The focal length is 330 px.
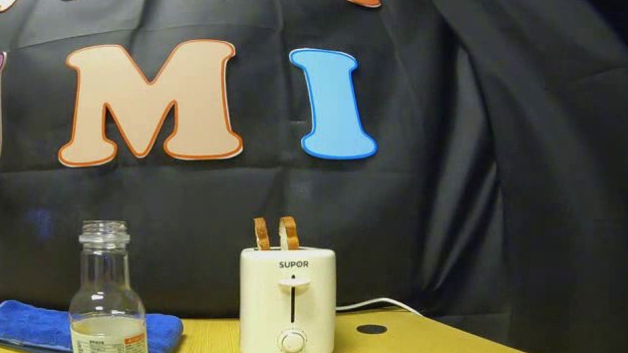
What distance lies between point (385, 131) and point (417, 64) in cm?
26.1

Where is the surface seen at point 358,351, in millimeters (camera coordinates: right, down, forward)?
(85, 281, 407)

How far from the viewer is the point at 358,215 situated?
0.659m

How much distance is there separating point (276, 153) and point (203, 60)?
282 mm

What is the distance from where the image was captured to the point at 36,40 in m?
0.550

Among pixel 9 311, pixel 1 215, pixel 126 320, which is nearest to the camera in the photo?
pixel 126 320

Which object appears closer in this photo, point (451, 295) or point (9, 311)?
point (9, 311)

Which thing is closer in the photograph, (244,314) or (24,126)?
(244,314)

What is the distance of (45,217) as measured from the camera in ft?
1.608

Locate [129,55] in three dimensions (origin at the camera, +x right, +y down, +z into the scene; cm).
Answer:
(-38.1, -33.7, 59.5)

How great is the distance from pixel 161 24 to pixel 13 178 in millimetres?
548

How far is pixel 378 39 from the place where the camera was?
2.519ft

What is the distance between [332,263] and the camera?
1.270 ft

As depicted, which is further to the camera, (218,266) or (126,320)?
(218,266)

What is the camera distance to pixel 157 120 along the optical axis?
0.579 meters

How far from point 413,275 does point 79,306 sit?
2.181 feet

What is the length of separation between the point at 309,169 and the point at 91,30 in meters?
0.664

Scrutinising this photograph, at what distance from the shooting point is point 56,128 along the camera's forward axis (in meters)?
0.526

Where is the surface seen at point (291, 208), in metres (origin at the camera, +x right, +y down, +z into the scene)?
(-0.044, 0.072, 0.626)

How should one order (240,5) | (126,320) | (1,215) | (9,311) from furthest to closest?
(240,5) → (1,215) → (9,311) → (126,320)

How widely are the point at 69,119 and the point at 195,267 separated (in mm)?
466

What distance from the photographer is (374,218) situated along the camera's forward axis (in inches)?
26.24

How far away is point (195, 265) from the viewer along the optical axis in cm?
56.3
